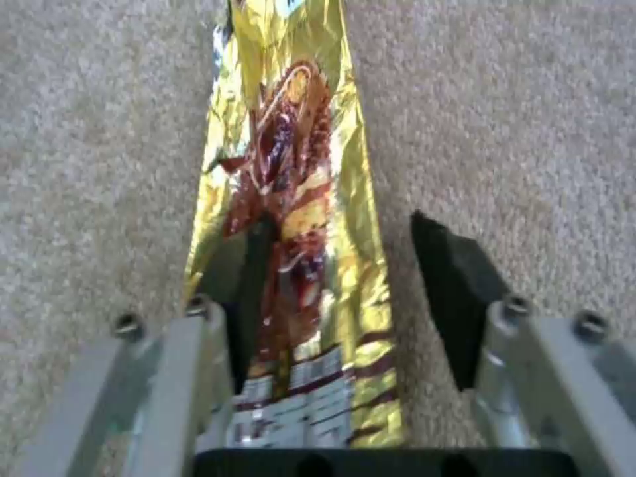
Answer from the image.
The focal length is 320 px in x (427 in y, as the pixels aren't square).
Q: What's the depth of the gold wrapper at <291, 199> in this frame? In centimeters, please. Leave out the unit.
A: 12.0
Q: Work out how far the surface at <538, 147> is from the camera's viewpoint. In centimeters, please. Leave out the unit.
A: 13.7
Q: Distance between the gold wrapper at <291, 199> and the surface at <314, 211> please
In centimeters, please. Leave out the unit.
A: 0.9
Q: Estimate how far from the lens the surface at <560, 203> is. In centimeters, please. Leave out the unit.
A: 13.2
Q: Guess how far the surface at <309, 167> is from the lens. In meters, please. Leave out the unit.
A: 0.121
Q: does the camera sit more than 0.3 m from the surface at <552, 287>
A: No
